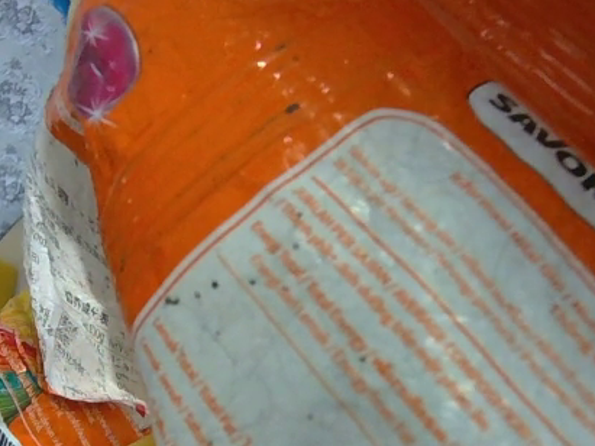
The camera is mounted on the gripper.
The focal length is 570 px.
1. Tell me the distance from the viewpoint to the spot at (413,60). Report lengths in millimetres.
approximately 60 millimetres
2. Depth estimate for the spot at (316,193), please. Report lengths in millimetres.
approximately 54 millimetres
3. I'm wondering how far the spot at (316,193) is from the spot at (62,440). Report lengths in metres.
approximately 0.086 metres
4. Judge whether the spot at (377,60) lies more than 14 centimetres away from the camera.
no
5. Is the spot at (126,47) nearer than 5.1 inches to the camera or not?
yes
